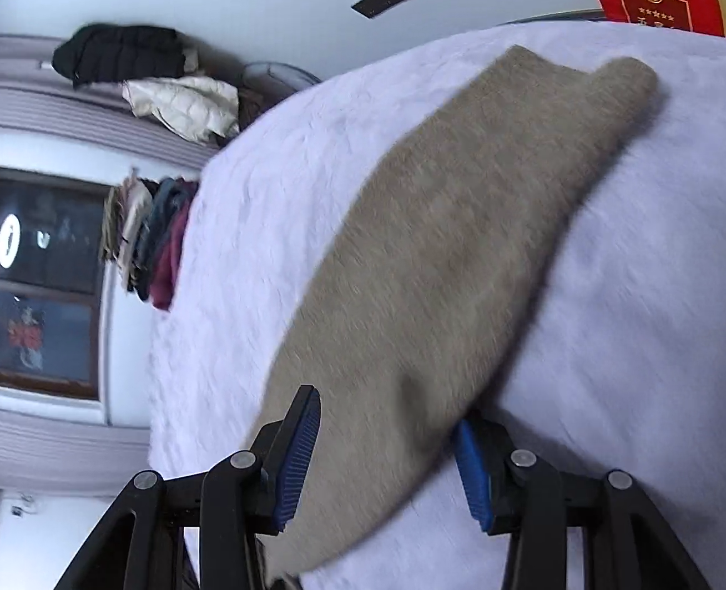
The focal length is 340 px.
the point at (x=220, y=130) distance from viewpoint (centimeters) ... 132.0
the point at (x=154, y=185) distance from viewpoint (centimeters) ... 76.3
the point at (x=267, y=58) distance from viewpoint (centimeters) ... 130.1
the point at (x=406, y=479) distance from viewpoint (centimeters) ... 11.9
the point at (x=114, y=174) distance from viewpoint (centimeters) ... 139.4
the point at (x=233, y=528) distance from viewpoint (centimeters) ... 5.2
